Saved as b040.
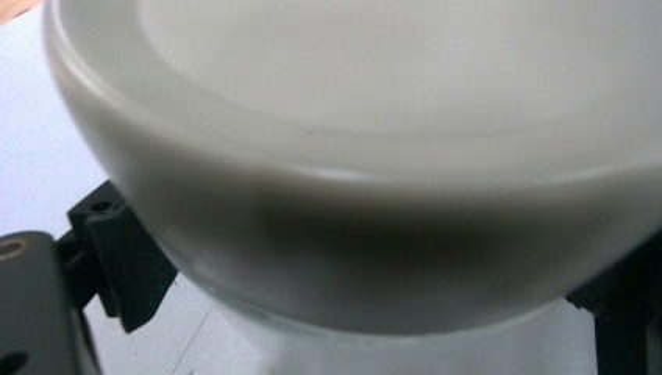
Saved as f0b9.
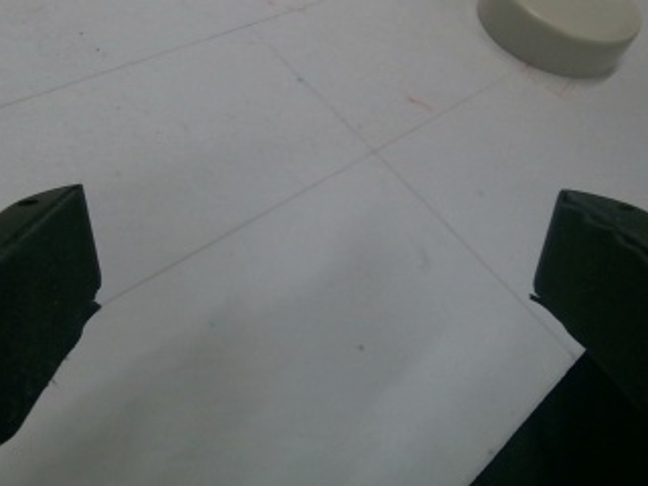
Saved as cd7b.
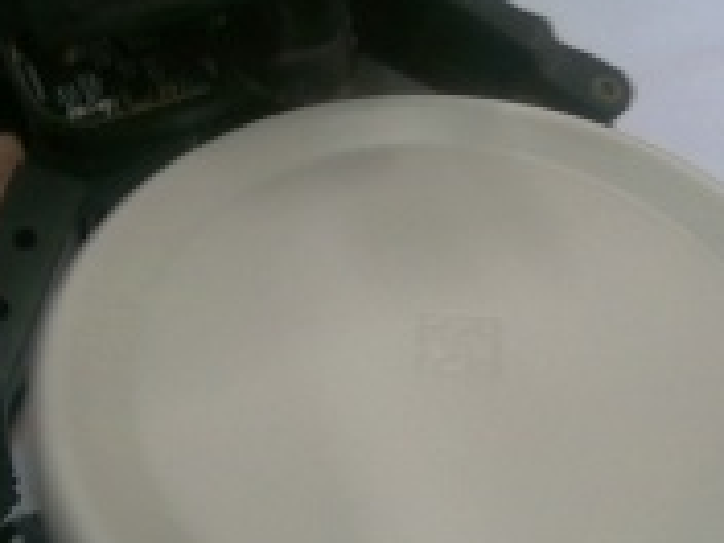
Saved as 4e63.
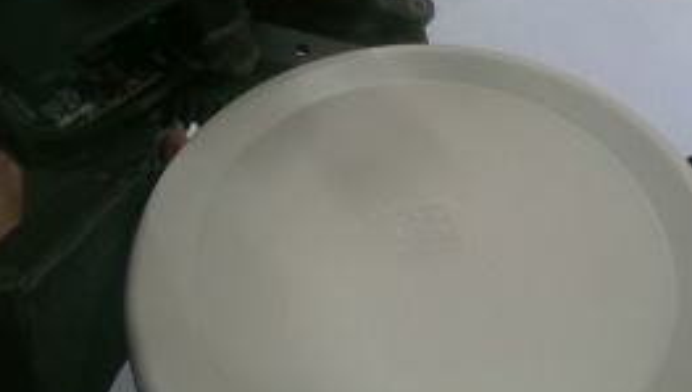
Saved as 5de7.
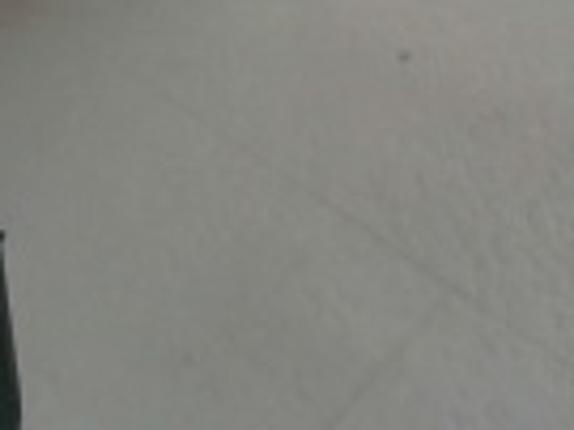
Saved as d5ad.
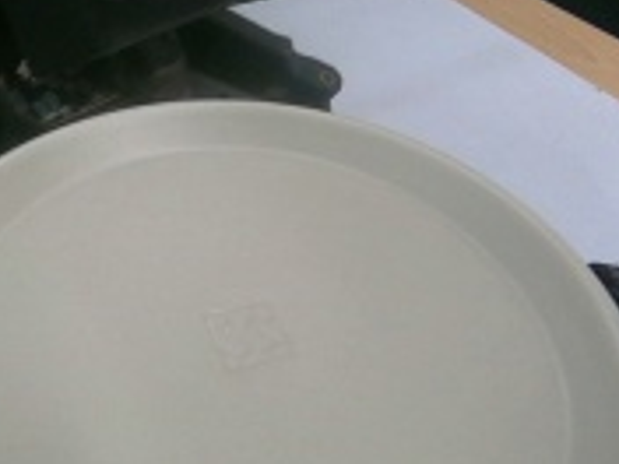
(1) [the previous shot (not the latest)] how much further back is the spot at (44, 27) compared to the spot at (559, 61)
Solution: 38mm
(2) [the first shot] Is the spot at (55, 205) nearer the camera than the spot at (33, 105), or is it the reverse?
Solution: the spot at (55, 205)
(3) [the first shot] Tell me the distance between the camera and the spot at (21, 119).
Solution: 242mm
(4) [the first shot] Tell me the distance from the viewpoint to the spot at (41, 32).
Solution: 298mm
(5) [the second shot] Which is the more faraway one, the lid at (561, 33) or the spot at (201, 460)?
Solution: the lid at (561, 33)
